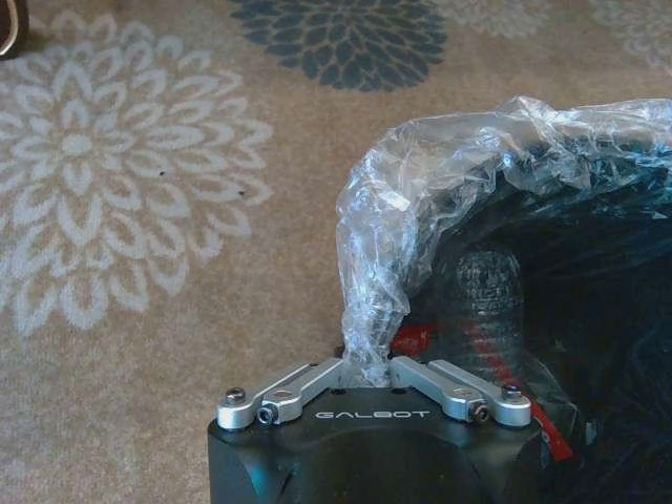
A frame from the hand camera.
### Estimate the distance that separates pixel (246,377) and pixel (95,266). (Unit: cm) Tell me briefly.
roughly 19.6 cm

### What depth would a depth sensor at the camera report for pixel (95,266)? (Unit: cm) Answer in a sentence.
It's about 42.9 cm away.

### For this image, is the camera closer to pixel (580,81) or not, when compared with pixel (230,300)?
no

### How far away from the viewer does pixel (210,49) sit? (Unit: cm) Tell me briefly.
Close to 59.5 cm.

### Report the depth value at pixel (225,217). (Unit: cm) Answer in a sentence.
The depth is 48.7 cm.

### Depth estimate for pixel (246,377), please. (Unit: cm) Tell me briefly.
Roughly 41.7 cm from the viewpoint.

